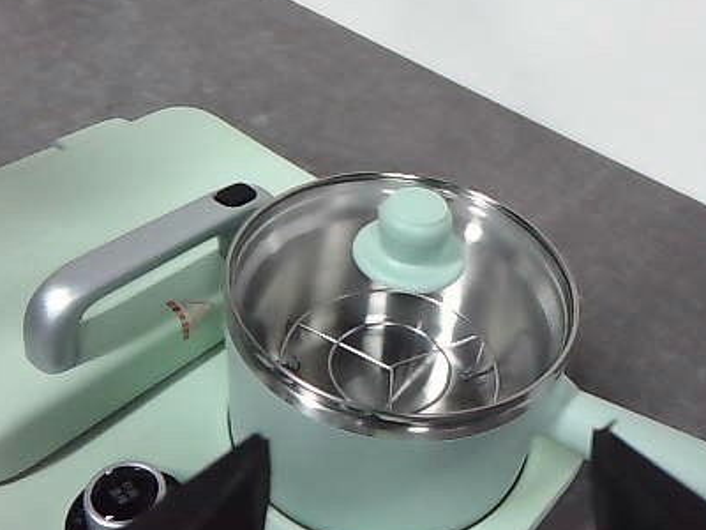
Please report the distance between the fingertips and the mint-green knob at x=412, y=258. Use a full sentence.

The mint-green knob at x=412, y=258 is located 20.7 cm from the end effector's fingertips.

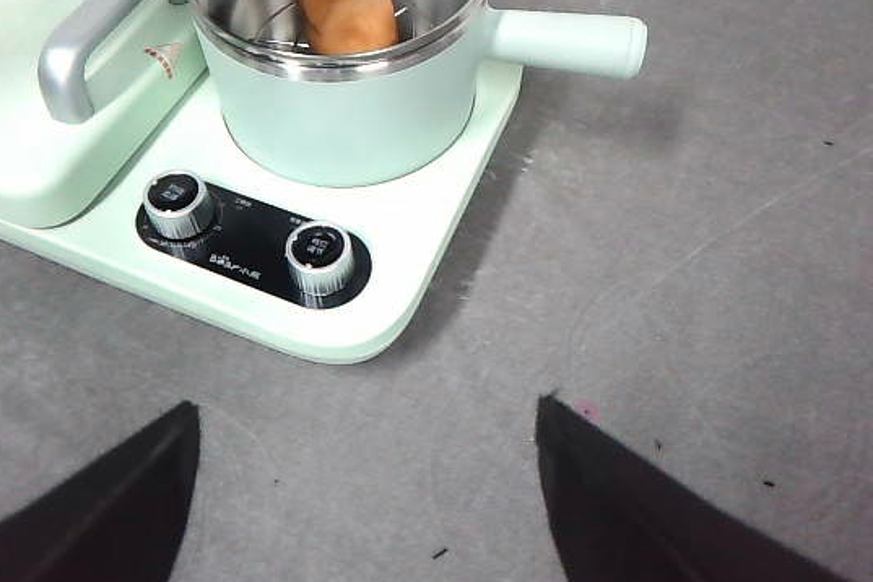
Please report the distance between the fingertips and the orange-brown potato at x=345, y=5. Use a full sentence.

The orange-brown potato at x=345, y=5 is located 29.8 cm from the end effector's fingertips.

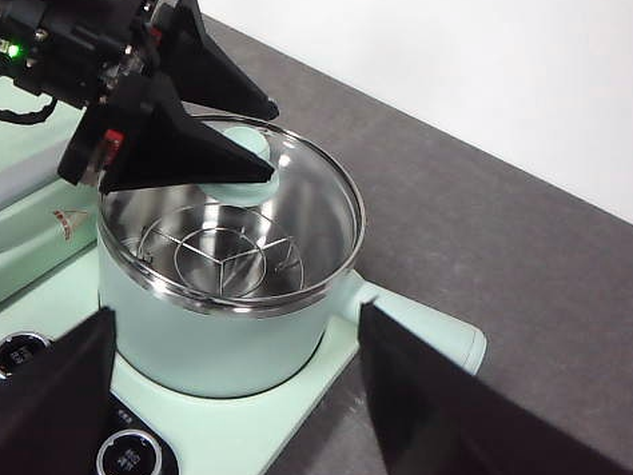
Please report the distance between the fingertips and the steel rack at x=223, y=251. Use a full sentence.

The steel rack at x=223, y=251 is located 28.8 cm from the end effector's fingertips.

